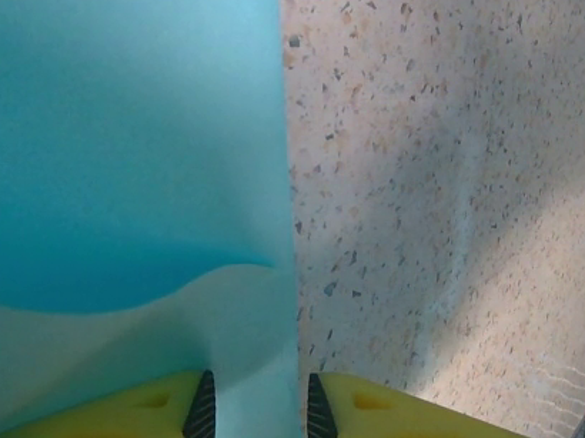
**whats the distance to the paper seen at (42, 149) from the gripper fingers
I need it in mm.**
Roughly 55mm.

